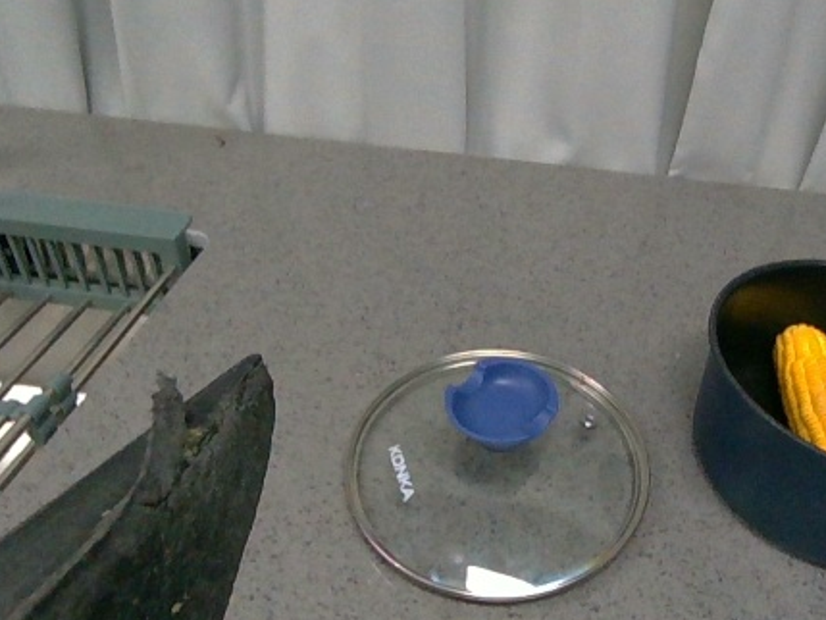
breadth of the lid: 16.9 cm
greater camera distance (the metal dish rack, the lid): The metal dish rack
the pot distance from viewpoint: 37.5 cm
